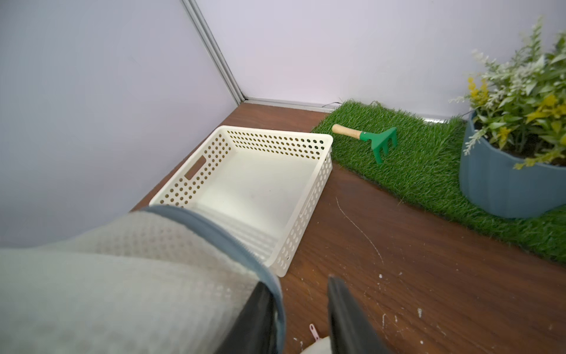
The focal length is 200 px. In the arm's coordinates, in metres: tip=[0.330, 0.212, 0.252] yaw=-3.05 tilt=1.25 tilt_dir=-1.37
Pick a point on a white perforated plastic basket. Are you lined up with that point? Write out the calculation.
White perforated plastic basket: at (252, 178)
Going straight down, the gripper lands at: (351, 349)
Offset right in the picture ≈ -0.186 m
Offset up in the picture ≈ 0.326 m
Picture right, in the arm's axes = (cos(yaw), sin(yaw)) = (cos(-3.05), sin(-3.05)) = (-0.996, -0.091)
Picture up, in the arm's axes = (-sin(yaw), cos(yaw)) = (0.091, -0.996)
Move = offset right × picture right + offset up × picture up = -0.186 × (-0.996, -0.091) + 0.326 × (0.091, -0.996) = (0.215, -0.308) m
New position = tip + move = (0.330, 0.212) + (0.215, -0.308) = (0.545, -0.096) m
Length of the move = √(0.215² + (-0.308)²) = 0.376 m
Lined up (within 0.02 m)? 0.376 ≥ 0.02, so no
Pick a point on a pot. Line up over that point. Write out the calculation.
Pot: at (511, 193)
Going straight down, the gripper lands at: (351, 349)
Offset right in the picture ≈ 0.230 m
Offset up in the picture ≈ 0.130 m
Picture right, in the arm's axes = (cos(yaw), sin(yaw)) = (cos(-3.05), sin(-3.05)) = (-0.996, -0.091)
Picture up, in the arm's axes = (-sin(yaw), cos(yaw)) = (0.091, -0.996)
Move = offset right × picture right + offset up × picture up = 0.230 × (-0.996, -0.091) + 0.130 × (0.091, -0.996) = (-0.217, -0.150) m
New position = tip + move = (0.330, 0.212) + (-0.217, -0.150) = (0.113, 0.062) m
Length of the move = √((-0.217)² + (-0.150)²) = 0.264 m
Lined up before moving (within 0.02 m)? 0.264 ≥ 0.02, so no
